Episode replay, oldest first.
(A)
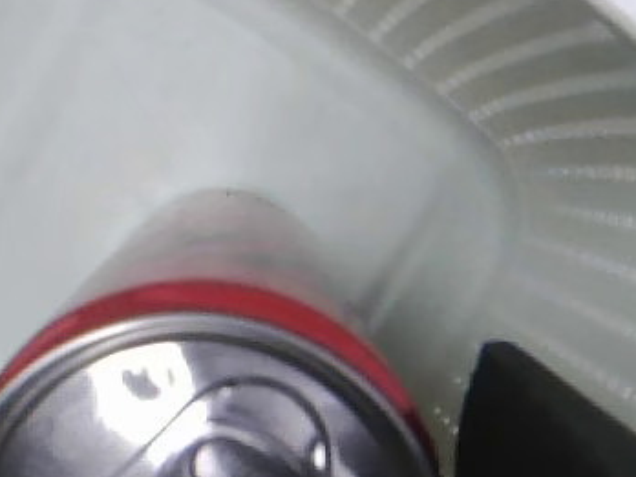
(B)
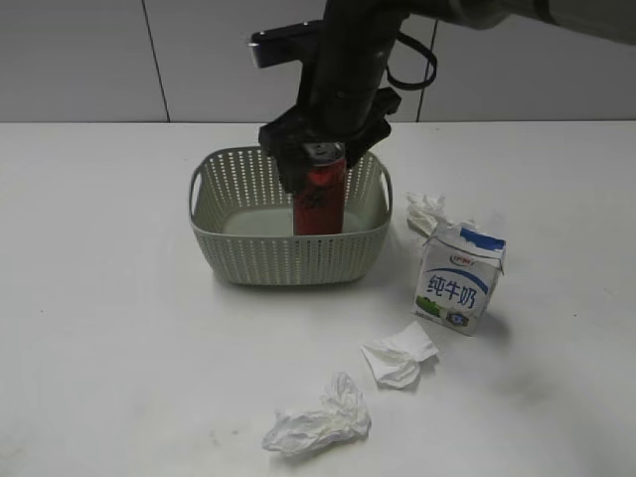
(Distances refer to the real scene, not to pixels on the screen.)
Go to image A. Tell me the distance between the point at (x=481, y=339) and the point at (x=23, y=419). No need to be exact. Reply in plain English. Straight line: 0.16 m.
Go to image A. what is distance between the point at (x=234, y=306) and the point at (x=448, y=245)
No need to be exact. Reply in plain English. Around 0.15 m.
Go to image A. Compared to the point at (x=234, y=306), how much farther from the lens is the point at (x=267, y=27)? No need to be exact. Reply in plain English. The point at (x=267, y=27) is 0.13 m farther back.
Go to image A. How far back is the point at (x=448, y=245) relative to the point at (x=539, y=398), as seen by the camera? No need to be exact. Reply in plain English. Approximately 0.13 m.
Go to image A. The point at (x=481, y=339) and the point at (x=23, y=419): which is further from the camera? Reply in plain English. The point at (x=481, y=339) is farther.
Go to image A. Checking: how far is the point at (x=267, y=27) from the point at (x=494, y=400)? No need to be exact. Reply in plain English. About 0.14 m, straight-line.
